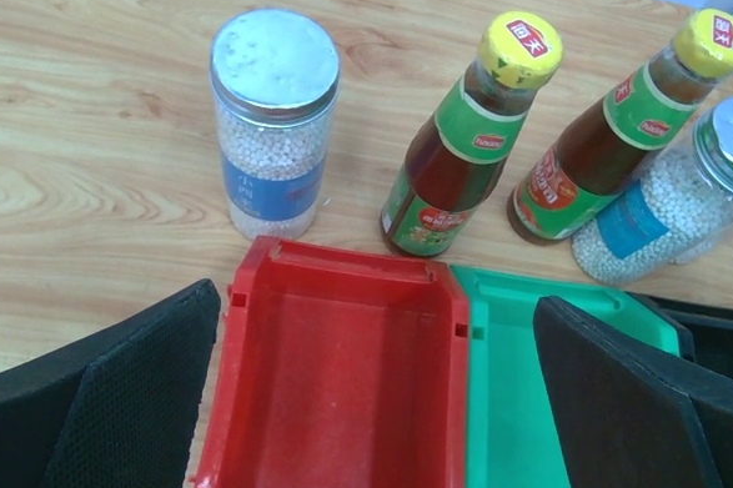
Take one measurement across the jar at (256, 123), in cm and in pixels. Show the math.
Real span ≈ 5.2 cm
Opposite edges: (217, 123), (330, 123)
Apparent span = 330 - 217 = 113 px
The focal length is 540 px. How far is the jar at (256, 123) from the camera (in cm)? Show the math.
Distance from the camera = focal length * real span / apparent span = 540 * 5.2 / 113 = 24.8 cm
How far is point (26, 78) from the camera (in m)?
0.375
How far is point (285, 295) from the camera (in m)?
0.345
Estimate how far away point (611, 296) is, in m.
0.344
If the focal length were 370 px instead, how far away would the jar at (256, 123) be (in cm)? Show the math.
Distance from the camera = focal length * real span / apparent span = 370 * 5.2 / 113 = 17.0 cm
